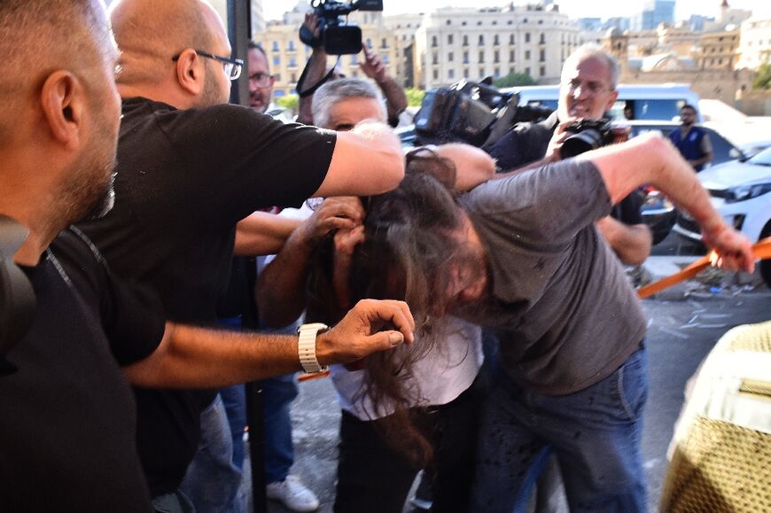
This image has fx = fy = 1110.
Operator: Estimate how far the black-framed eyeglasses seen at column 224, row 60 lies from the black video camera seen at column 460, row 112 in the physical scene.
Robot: 3.4 ft
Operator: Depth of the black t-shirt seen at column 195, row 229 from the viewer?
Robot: 7.6 ft
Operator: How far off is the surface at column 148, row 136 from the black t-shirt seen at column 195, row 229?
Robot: 0.7 ft
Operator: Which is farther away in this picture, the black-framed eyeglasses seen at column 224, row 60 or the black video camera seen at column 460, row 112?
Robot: The black video camera
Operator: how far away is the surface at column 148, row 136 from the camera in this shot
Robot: 7.5 ft
